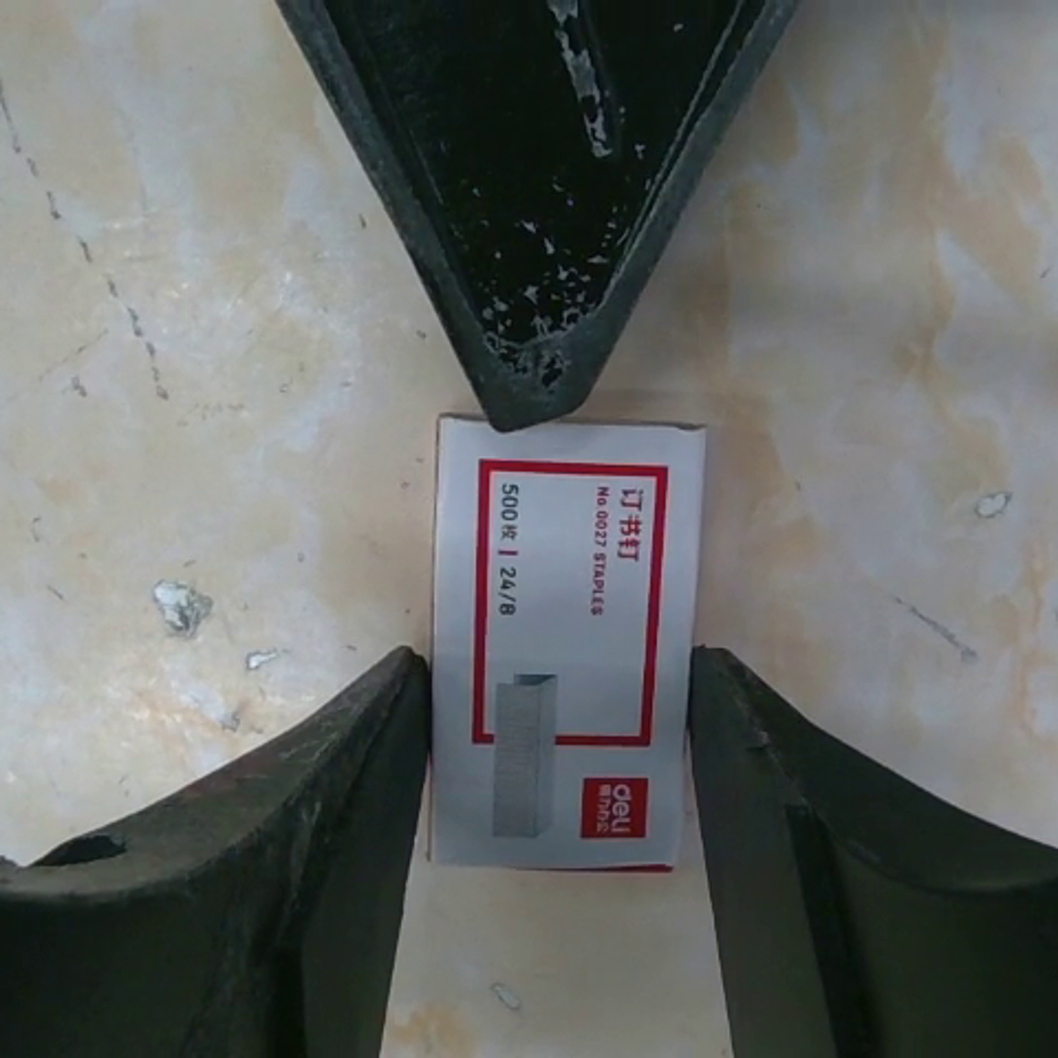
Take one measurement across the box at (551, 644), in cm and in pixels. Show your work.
True size ≈ 3.8 cm
Opposite edges: (433, 640), (689, 650)
Apparent size = √((689 − 433)² + (650 − 640)²) = 256 px
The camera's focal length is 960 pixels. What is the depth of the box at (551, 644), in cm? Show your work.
Depth = focal length × true size ÷ apparent size = 960 × 3.8 ÷ 256 = 14.2 cm
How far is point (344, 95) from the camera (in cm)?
8.4
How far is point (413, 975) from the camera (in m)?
0.161
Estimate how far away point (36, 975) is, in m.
0.046
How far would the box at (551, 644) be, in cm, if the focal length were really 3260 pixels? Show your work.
Depth = focal length × true size ÷ apparent size = 3260 × 3.8 ÷ 256 = 48.4 cm
